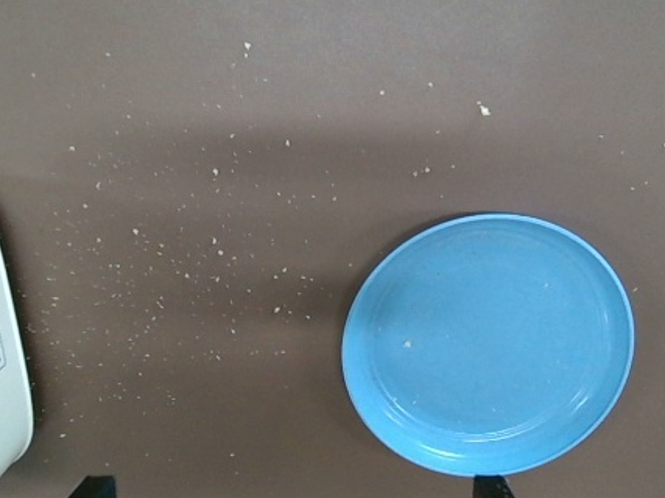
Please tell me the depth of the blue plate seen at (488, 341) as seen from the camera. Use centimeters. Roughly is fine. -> approximately 42 cm
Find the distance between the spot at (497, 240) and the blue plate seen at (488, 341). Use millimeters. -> approximately 76 mm
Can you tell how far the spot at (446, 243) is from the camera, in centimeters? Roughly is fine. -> approximately 40 cm
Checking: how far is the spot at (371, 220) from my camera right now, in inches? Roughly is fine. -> approximately 16 in
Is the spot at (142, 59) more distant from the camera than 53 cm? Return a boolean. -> false
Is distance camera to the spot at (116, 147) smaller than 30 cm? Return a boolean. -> false
